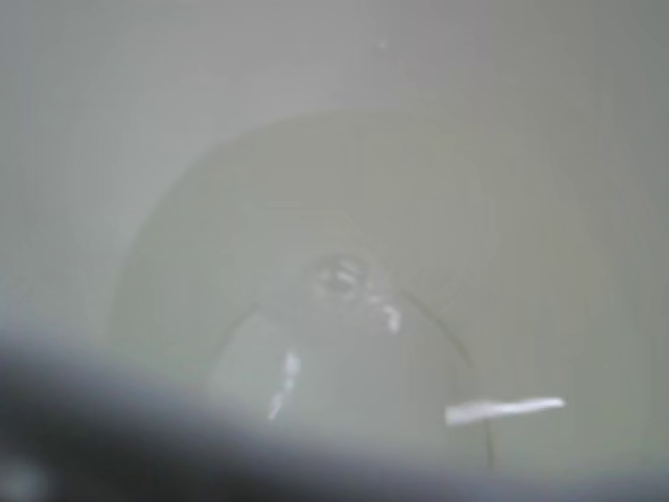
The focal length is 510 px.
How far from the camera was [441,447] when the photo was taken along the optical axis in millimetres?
261
